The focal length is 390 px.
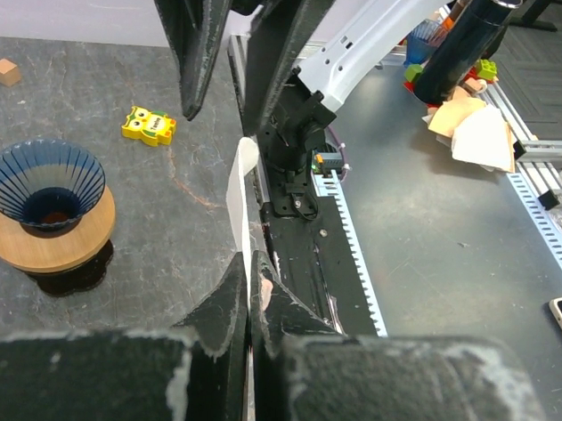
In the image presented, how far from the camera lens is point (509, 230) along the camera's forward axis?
0.648 metres

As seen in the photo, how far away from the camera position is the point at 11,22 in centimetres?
60.8

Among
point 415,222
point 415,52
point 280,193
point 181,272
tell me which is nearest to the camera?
point 181,272

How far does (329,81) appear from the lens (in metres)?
0.457

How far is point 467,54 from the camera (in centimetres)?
68.7

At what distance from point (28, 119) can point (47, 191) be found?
227 mm

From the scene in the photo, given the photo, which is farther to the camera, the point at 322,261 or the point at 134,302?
the point at 322,261

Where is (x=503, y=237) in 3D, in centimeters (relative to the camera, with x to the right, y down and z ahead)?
(35.4, 4.3, 63.7)

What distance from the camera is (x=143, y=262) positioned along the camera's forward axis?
46.2 centimetres

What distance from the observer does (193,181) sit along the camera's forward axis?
54.3cm

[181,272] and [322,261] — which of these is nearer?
[181,272]

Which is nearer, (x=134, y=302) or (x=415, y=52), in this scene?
(x=134, y=302)

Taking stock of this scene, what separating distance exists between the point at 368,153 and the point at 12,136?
1.769ft

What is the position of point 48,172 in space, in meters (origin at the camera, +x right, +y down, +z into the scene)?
(-0.227, -0.037, 0.361)

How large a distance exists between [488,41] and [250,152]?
0.650 meters

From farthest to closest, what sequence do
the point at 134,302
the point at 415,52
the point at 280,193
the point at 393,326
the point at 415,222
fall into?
the point at 415,52 > the point at 415,222 > the point at 280,193 > the point at 393,326 > the point at 134,302

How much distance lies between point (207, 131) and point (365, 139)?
27.1cm

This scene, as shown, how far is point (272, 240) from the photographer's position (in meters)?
0.525

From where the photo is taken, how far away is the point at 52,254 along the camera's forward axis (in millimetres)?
345

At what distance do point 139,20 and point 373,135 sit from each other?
46.0cm

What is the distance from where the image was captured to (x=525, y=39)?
2.875 meters

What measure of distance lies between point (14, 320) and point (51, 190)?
0.149 m

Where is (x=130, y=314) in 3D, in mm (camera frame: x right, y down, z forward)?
(-171, 119, 426)
